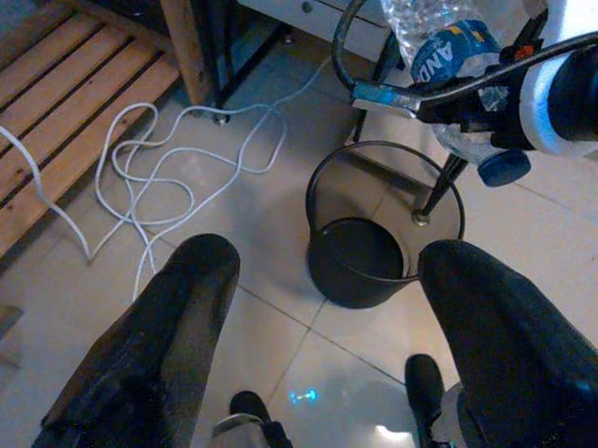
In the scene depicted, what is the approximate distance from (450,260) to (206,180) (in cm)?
82.2

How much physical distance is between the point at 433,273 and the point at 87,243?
0.859 m

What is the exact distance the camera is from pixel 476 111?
22.8cm

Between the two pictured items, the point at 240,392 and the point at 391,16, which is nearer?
the point at 391,16

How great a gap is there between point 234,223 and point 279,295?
18.7cm

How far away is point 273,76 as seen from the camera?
986 millimetres

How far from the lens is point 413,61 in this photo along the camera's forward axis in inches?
11.35

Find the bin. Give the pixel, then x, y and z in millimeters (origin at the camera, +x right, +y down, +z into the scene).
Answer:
(385, 245), at (178, 48, 807)

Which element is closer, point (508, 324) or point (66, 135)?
point (508, 324)

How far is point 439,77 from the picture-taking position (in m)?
0.266

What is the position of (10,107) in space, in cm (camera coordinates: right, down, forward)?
(-60.9, -24.0, 78.9)

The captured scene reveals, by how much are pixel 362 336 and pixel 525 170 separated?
0.566 meters

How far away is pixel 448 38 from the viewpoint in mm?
264

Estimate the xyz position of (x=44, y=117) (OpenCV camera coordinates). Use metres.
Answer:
(-0.546, -0.224, 0.800)

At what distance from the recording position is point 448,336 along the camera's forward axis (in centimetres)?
9.0

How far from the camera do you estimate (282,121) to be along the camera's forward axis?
93.3 centimetres

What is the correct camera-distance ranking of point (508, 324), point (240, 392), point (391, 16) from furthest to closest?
point (240, 392) > point (391, 16) > point (508, 324)

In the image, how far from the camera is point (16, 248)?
0.796 meters
